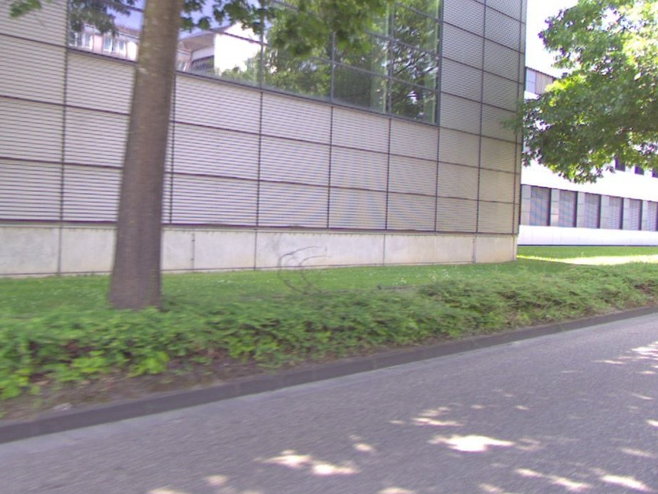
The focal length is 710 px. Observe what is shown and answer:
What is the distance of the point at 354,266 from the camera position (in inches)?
773

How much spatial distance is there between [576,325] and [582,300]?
3.21ft

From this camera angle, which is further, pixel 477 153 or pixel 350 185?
pixel 477 153

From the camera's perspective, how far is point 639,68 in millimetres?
19753

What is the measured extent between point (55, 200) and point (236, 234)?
498 centimetres

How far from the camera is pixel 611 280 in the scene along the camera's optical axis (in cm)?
1462

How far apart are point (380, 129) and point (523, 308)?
10.8m

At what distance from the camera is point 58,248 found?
13.2m

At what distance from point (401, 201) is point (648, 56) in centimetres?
721

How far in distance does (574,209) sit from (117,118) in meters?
39.2

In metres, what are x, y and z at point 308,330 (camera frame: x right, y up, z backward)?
(-0.24, -0.87, -7.79)

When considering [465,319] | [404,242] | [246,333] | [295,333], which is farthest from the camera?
[404,242]

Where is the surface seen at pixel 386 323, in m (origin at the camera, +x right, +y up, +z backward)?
(0.65, -0.87, -8.78)

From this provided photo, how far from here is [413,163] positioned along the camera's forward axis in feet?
74.3

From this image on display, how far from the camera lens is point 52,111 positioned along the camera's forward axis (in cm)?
1296

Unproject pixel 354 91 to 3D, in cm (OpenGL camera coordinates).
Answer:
(100, 626, -3003)

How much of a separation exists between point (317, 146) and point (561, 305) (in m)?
8.76

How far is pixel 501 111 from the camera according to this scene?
88.1ft

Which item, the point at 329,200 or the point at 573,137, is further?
the point at 573,137

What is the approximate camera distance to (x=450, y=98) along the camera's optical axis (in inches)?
951

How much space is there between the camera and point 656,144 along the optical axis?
28.2 m

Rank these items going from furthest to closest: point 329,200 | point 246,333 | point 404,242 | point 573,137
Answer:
point 573,137, point 404,242, point 329,200, point 246,333

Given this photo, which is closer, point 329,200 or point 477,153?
point 329,200
